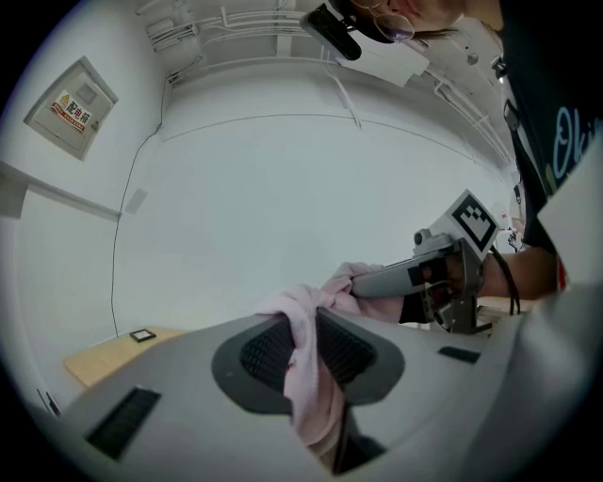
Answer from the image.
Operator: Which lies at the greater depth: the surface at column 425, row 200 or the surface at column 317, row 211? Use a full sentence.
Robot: In this photo, of the surface at column 425, row 200 and the surface at column 317, row 211, the more distant one is the surface at column 425, row 200.
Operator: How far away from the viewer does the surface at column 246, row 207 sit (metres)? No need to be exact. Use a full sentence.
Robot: Looking through the camera, the surface at column 246, row 207 is about 0.73 meters away.
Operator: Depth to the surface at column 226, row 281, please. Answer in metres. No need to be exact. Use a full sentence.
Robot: The range from the camera to the surface at column 226, row 281 is 0.67 meters.
